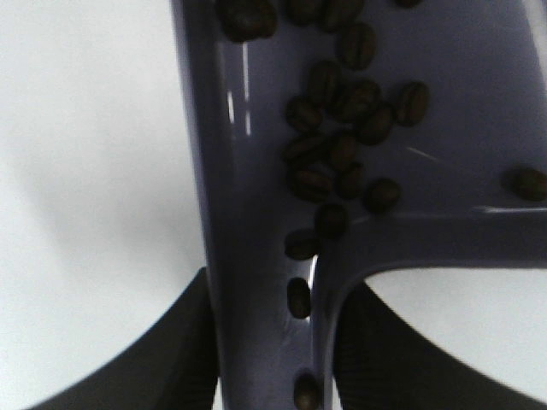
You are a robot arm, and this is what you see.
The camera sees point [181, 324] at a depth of 9 cm.
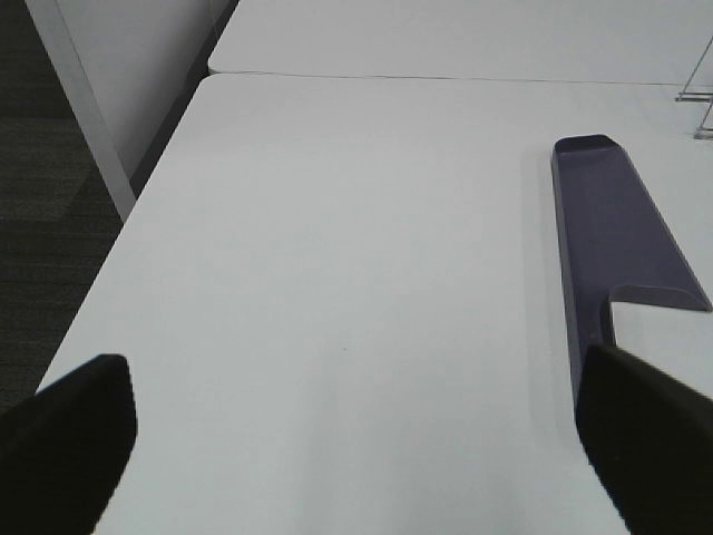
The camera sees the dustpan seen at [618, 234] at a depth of 49 cm.
